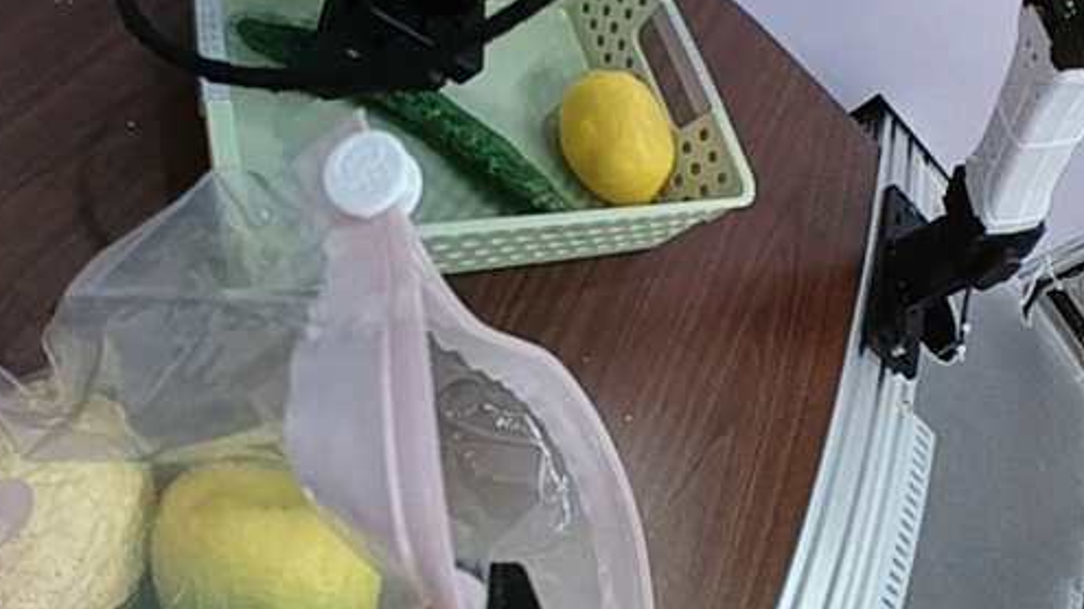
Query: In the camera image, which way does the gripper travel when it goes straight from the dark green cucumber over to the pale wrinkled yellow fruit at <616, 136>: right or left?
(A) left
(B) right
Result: (B) right
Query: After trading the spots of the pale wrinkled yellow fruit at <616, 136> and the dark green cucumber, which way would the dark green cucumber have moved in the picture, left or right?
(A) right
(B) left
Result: (A) right
